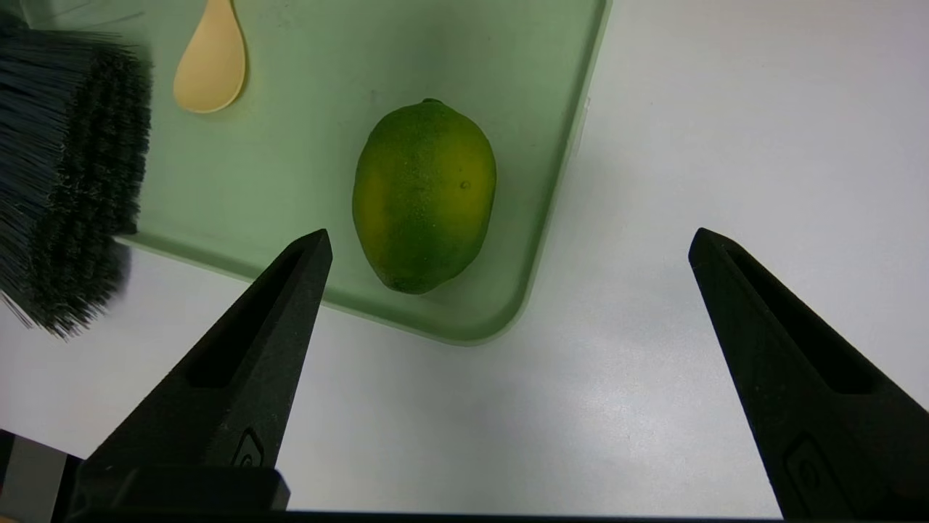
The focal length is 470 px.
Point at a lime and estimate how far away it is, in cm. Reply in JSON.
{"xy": [425, 195], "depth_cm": 18.5}
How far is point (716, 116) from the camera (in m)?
0.230
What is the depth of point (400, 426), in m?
0.260
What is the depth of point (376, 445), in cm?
26.2
